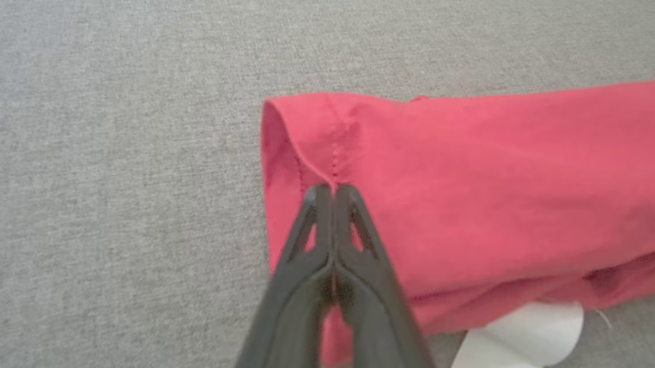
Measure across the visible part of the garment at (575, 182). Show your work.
True size ≈ 6.9 cm
Opposite edges: (569, 90), (583, 305)
Apparent size = √((583 - 569)² + (305 - 90)²) = 215 px
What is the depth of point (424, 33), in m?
0.23
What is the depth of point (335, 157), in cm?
12.0
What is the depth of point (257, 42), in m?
0.20
